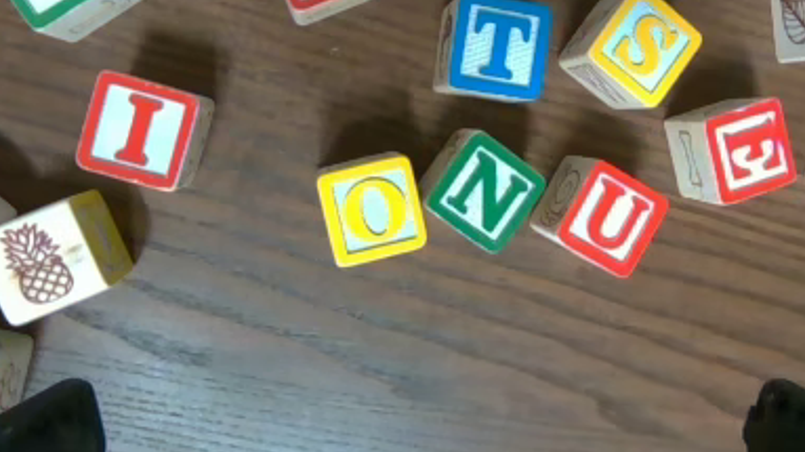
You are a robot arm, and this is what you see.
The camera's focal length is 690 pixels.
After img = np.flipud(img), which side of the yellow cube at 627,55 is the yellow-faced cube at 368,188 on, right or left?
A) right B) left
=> B
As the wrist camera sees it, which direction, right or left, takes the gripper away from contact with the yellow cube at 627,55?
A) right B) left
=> B
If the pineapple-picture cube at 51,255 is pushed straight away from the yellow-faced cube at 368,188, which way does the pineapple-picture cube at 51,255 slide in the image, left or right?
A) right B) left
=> B
